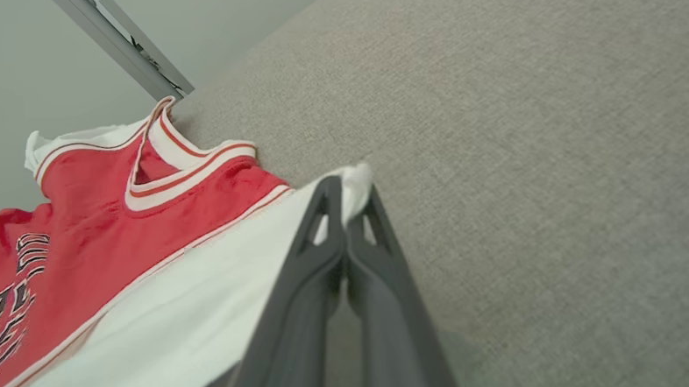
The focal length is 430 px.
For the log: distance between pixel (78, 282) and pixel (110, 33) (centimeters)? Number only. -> 53.3
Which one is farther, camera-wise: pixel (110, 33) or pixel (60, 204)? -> pixel (110, 33)
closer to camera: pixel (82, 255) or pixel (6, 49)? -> pixel (82, 255)
